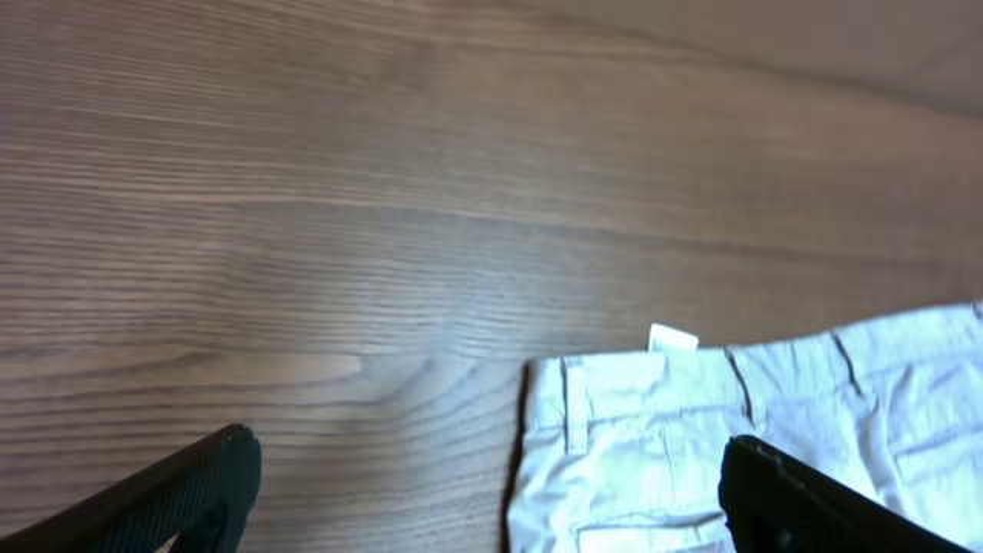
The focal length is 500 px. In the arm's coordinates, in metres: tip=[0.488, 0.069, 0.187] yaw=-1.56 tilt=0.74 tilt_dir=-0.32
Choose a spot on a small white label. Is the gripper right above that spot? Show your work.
Small white label: at (667, 338)
Where the gripper would land: (389, 417)
Offset right in the picture ≈ 0.182 m
Offset up in the picture ≈ 0.052 m
Picture right, in the arm's axes = (cos(yaw), sin(yaw)) = (cos(-1.56), sin(-1.56)) = (0.011, -1.000)
Picture up, in the arm's axes = (-sin(yaw), cos(yaw)) = (1.000, 0.011)
Move = offset right · picture right + offset up · picture up = 0.182 · (0.011, -1.000) + 0.052 · (1.000, 0.011) = (0.054, -0.181) m
Goal = tip + move = (0.488, 0.069) + (0.054, -0.181) = (0.542, -0.112) m
Distance to move = √(0.054² + (-0.181)²) = 0.189 m
Lined up (within 0.02 m)? 0.189 ≥ 0.02, so no
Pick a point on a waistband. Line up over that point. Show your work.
Waistband: at (599, 386)
Where the gripper would land: (389, 417)
Offset right in the picture ≈ 0.130 m
Offset up in the picture ≈ 0.020 m
Picture right, in the arm's axes = (cos(yaw), sin(yaw)) = (cos(-1.56), sin(-1.56)) = (0.011, -1.000)
Picture up, in the arm's axes = (-sin(yaw), cos(yaw)) = (1.000, 0.011)
Move = offset right · picture right + offset up · picture up = 0.130 · (0.011, -1.000) + 0.020 · (1.000, 0.011) = (0.021, -0.130) m
Goal = tip + move = (0.488, 0.069) + (0.021, -0.130) = (0.509, -0.061) m
Distance to move = √(0.021² + (-0.130)²) = 0.132 m
Lined up before moving (within 0.02 m)? 0.132 ≥ 0.02, so no
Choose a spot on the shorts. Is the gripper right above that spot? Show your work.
Shorts: at (857, 397)
Where the gripper would land: (389, 417)
Offset right in the picture ≈ 0.348 m
Offset up in the picture ≈ 0.014 m
Picture right, in the arm's axes = (cos(yaw), sin(yaw)) = (cos(-1.56), sin(-1.56)) = (0.011, -1.000)
Picture up, in the arm's axes = (-sin(yaw), cos(yaw)) = (1.000, 0.011)
Move = offset right · picture right + offset up · picture up = 0.348 · (0.011, -1.000) + 0.014 · (1.000, 0.011) = (0.018, -0.348) m
Goal = tip + move = (0.488, 0.069) + (0.018, -0.348) = (0.506, -0.279) m
Distance to move = √(0.018² + (-0.348)²) = 0.348 m
Lined up (within 0.02 m)? 0.348 ≥ 0.02, so no
